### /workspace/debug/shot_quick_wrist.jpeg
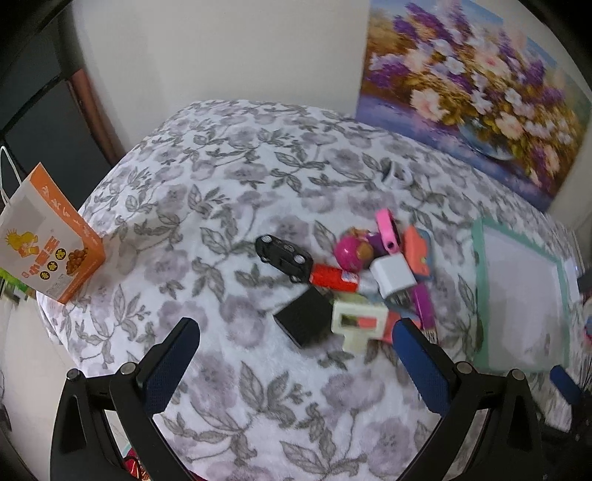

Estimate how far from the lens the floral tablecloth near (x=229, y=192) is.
~0.326 m.
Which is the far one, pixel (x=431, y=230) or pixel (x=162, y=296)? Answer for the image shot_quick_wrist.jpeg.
Pixel (x=431, y=230).
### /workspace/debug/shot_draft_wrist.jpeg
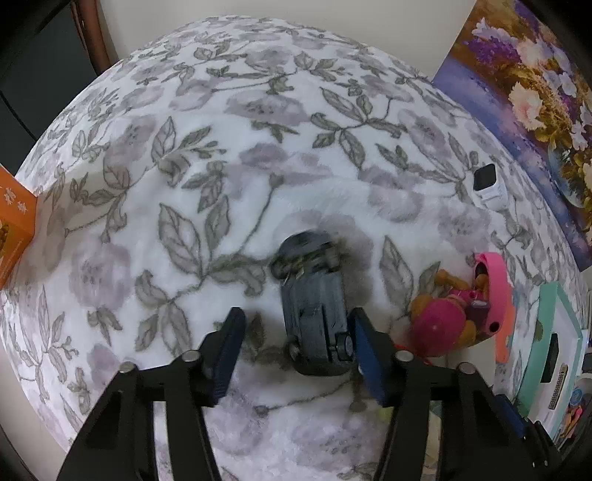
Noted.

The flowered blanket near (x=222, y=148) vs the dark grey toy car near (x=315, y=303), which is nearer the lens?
The dark grey toy car.
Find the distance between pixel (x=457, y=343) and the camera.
~0.101 m.
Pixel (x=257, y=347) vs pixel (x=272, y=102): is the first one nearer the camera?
Yes.
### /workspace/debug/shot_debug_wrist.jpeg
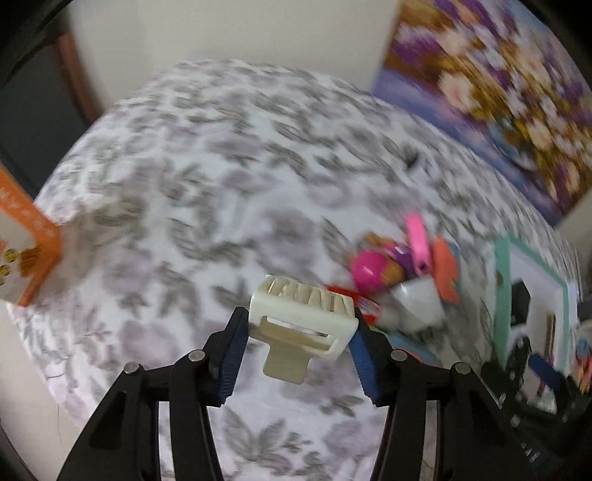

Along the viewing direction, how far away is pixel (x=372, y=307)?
~0.175 m.
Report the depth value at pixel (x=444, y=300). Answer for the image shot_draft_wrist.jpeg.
~0.113 m.
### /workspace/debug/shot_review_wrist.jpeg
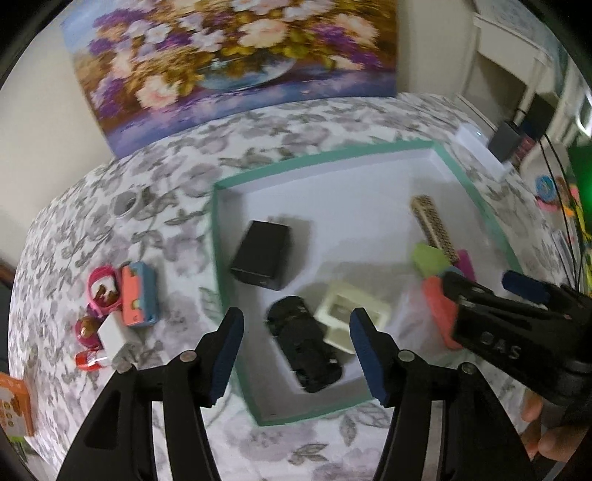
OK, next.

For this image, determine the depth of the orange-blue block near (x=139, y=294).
~0.188 m.
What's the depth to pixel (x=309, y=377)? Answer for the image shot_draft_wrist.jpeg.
~0.119 m.
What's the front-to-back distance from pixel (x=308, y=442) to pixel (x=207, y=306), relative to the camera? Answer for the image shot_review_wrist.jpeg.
~0.058 m.
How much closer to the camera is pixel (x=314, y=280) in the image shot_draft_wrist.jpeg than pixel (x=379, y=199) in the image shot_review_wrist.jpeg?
0.123 m.
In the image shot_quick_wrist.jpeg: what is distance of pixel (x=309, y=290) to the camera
~0.227 m.
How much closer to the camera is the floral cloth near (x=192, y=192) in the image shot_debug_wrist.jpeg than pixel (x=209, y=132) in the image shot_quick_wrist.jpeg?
0.206 m.
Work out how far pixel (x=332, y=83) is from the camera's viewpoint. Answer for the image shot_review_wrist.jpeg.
~0.319 m.
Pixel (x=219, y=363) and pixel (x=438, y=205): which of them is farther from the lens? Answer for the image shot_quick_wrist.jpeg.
Pixel (x=438, y=205).
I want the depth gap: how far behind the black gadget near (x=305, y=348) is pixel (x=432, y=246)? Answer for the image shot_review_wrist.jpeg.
~0.046 m.
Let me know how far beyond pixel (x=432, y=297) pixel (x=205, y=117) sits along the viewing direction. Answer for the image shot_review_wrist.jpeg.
~0.169 m.
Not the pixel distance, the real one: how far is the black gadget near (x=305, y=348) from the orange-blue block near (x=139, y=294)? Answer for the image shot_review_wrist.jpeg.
~0.171 m.
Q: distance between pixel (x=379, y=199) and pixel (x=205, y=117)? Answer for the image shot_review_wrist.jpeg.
~0.331 m.
